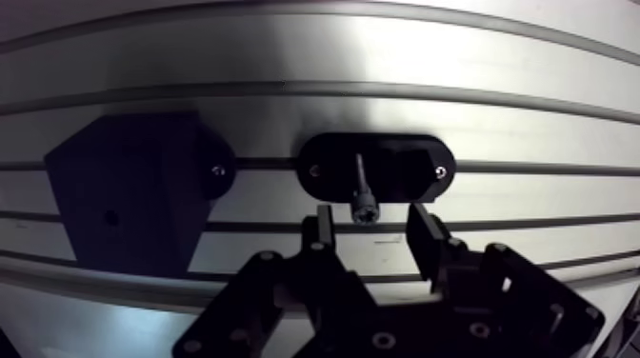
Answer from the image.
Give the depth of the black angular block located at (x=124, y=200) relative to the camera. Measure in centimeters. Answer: 17.0
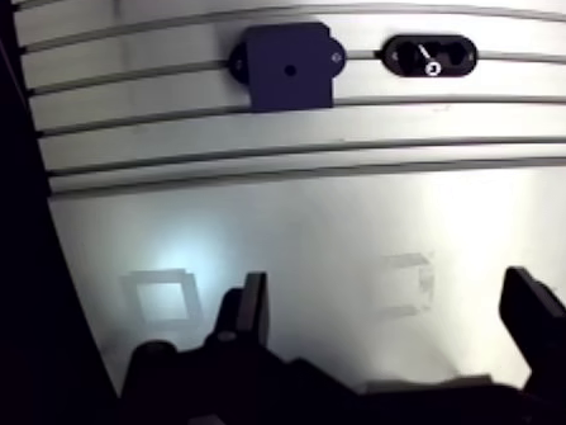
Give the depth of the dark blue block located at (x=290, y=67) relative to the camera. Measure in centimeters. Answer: 41.9
